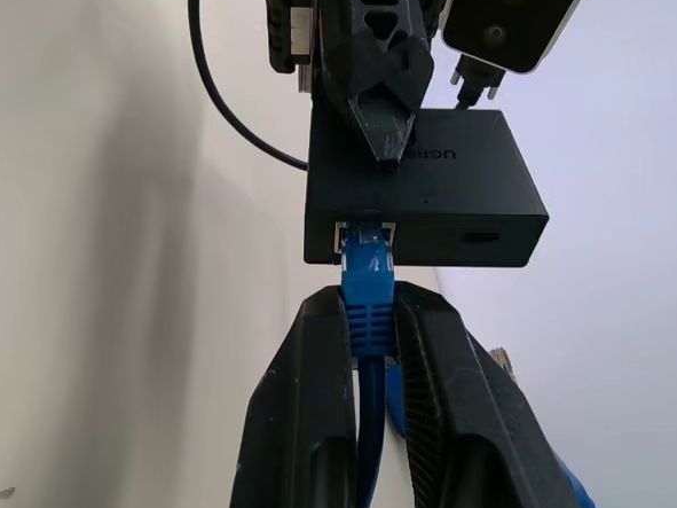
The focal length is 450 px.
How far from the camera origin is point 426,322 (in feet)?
0.252

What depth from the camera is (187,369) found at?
21.9 centimetres

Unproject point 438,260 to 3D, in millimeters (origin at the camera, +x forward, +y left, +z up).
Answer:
(117, -25, -2)

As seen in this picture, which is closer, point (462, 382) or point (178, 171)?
point (462, 382)

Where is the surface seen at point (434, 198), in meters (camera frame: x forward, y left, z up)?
(0.107, -0.022, 0.013)

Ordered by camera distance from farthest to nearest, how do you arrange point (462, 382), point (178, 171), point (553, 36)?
point (178, 171) → point (553, 36) → point (462, 382)

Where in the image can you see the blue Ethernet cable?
[365, 284]

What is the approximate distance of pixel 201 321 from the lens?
24.5cm

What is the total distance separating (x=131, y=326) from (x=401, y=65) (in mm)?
159

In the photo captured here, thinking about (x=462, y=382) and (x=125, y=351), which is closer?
(x=462, y=382)

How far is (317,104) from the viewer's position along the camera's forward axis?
0.120 metres

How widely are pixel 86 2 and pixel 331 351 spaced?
0.957ft

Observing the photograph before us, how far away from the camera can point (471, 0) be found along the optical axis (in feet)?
0.553

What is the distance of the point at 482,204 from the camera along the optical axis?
0.352 feet

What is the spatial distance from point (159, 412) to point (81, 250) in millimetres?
78

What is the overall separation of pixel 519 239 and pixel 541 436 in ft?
0.198

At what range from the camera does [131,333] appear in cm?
19.7

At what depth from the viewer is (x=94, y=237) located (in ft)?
0.656
